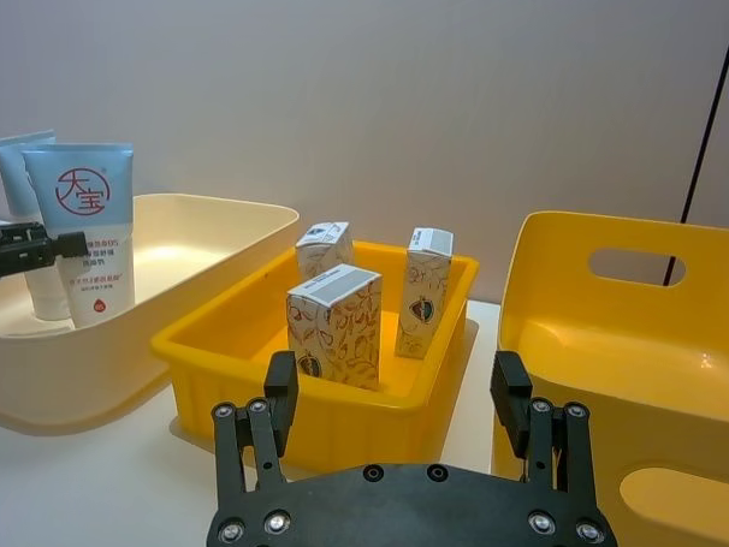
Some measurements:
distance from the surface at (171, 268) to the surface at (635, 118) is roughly 533mm
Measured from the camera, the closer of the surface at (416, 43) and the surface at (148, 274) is the surface at (416, 43).
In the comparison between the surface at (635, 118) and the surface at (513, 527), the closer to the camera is the surface at (513, 527).
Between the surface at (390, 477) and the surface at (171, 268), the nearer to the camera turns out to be the surface at (390, 477).
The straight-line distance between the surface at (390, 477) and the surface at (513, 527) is 31mm.
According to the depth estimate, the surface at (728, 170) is 405mm from the camera.
